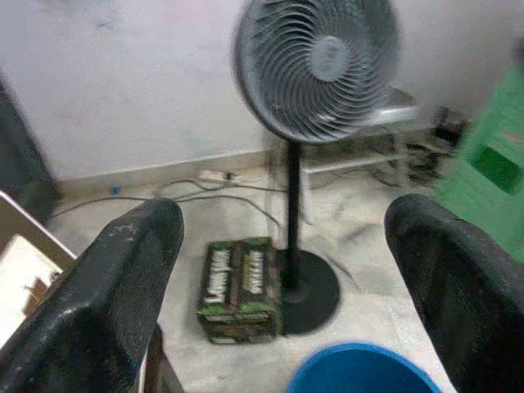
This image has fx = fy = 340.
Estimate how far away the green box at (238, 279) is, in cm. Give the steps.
True span ≈ 25.8 cm
Endpoints: (237, 240), (240, 342)
Span in pixels = √((240 − 237)² + (342 − 240)²) = 102 px
Distance from the camera = focal length × true span / span in pixels = 340 × 25.8 / 102 = 86.0 cm
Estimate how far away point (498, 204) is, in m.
0.915
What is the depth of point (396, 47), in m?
0.514
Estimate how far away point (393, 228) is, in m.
0.100
